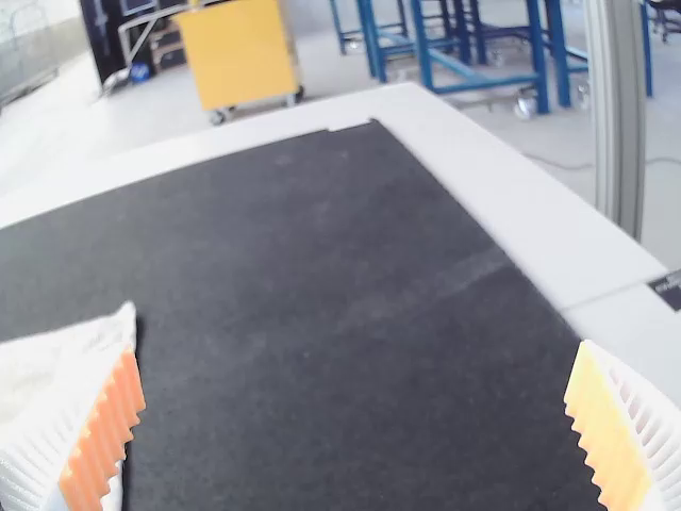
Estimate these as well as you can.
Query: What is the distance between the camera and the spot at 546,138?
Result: It's roughly 2.598 m from the lens.
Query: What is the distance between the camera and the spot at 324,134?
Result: It's roughly 0.890 m from the lens.
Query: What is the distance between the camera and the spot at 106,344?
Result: It's roughly 0.479 m from the lens.
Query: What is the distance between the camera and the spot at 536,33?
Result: It's roughly 2.751 m from the lens.
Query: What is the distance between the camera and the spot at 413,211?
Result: It's roughly 0.601 m from the lens.
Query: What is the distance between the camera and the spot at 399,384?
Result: It's roughly 0.382 m from the lens.
